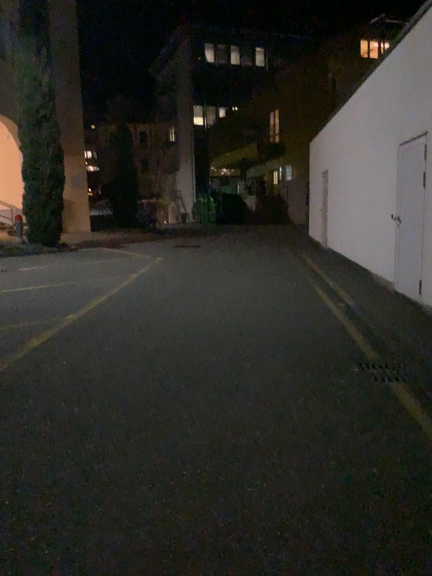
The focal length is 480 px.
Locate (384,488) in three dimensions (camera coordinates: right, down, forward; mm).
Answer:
(854, 1039, 2414)

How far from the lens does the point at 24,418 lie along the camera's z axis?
3.14 m

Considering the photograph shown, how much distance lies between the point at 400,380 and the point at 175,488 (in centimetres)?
219

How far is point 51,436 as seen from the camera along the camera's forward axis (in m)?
2.91

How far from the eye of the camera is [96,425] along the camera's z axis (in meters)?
3.05

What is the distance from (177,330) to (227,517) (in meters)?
2.79

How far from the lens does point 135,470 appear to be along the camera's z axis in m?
2.55

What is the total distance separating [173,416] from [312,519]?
126 cm

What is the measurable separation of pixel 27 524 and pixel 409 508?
1758 millimetres

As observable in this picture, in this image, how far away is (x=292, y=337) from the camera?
4.72 metres

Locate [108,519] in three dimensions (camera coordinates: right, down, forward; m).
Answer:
(-0.48, 1.07, 2.16)

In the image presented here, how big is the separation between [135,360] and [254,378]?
42.4 inches

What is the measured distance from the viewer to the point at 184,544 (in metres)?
1.98

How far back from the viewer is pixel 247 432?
2.98 meters

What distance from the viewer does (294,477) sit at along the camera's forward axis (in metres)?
2.50

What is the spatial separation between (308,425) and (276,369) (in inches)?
38.3

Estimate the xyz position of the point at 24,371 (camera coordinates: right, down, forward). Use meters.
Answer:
(-1.56, 0.73, 3.93)

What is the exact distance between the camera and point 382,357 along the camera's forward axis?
168 inches
